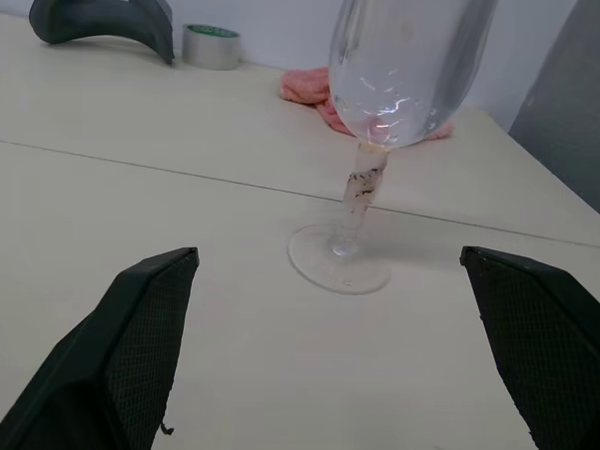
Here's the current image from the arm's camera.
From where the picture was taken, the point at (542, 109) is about 61.3 cm away.
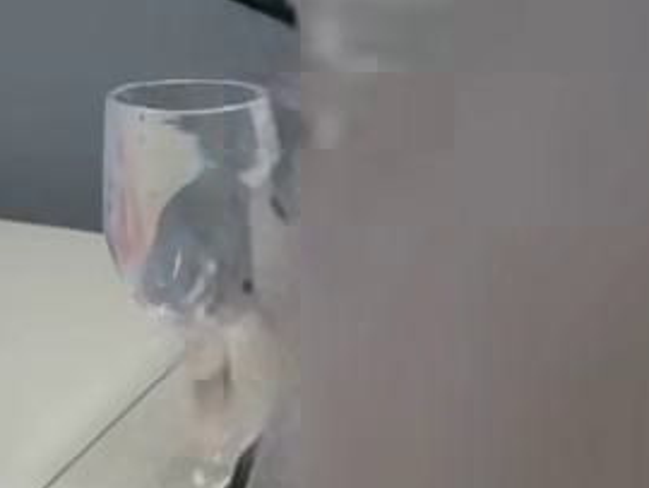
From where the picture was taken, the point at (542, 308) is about 9.1 cm away.
